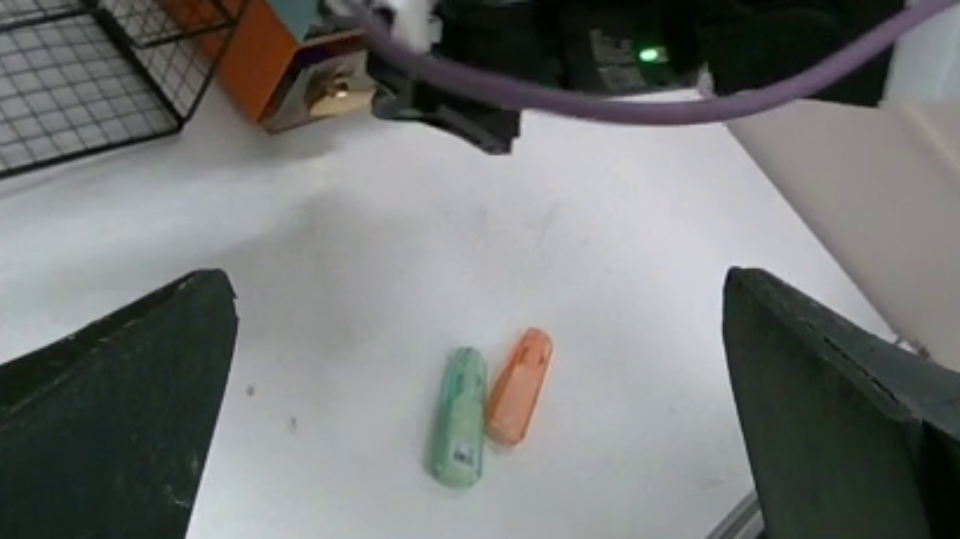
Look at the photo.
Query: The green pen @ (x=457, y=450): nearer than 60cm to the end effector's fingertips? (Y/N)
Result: Y
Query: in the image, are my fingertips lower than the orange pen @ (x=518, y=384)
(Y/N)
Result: N
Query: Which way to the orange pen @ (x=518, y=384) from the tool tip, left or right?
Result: right
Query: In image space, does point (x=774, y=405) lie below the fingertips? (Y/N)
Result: Y
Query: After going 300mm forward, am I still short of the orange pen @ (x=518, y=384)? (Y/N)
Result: N
